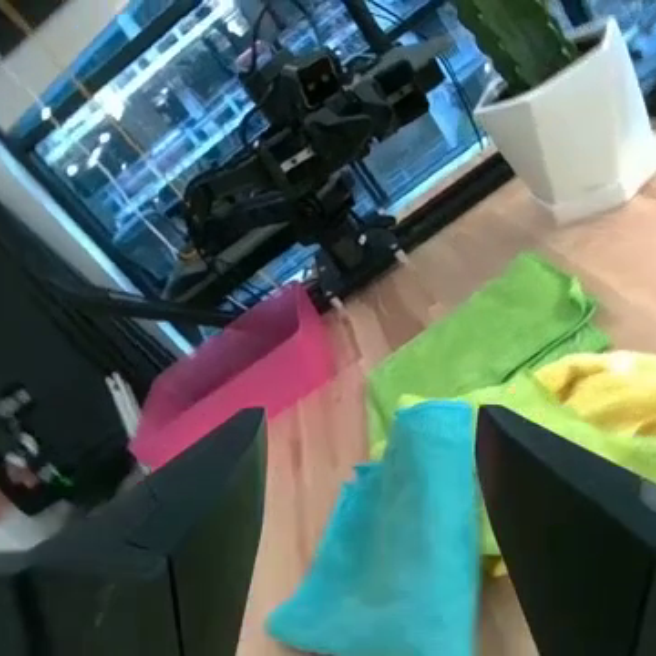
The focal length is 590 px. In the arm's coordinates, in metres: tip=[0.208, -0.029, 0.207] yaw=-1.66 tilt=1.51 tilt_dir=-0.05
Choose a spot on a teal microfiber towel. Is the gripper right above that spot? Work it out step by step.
Teal microfiber towel: pixel (381, 602)
Where the gripper would land: below the image
Error right in the image ≈ -0.117 m
Error up in the image ≈ 0.154 m
Image right, in the arm's axes = (cos(yaw), sin(yaw)) = (cos(-1.66), sin(-1.66)) = (-0.089, -0.996)
Image up, in the arm's axes = (-sin(yaw), cos(yaw)) = (0.996, -0.089)
Move = error right · image right + error up · image up = -0.117 · (-0.089, -0.996) + 0.154 · (0.996, -0.089) = (0.164, 0.103) m
Target = tip + move = (0.208, -0.029) + (0.164, 0.103) = (0.372, 0.074) m
Distance to move = √(0.164² + 0.103²) = 0.194 m
Lined up (within 0.02 m)? 0.194 ≥ 0.02, so no
